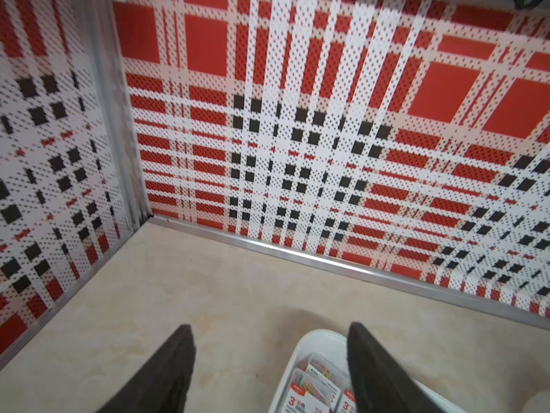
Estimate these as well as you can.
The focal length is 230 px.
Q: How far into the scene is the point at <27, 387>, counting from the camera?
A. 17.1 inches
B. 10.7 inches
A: B. 10.7 inches
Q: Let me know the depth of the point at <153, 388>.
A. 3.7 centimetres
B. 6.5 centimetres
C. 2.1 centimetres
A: B. 6.5 centimetres
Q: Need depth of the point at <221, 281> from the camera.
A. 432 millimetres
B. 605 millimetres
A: A. 432 millimetres
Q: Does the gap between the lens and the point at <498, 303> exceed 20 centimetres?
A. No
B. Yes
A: B. Yes
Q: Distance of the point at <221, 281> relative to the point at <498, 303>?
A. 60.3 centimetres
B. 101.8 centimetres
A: A. 60.3 centimetres
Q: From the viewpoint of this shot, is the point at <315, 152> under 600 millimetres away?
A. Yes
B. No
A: A. Yes
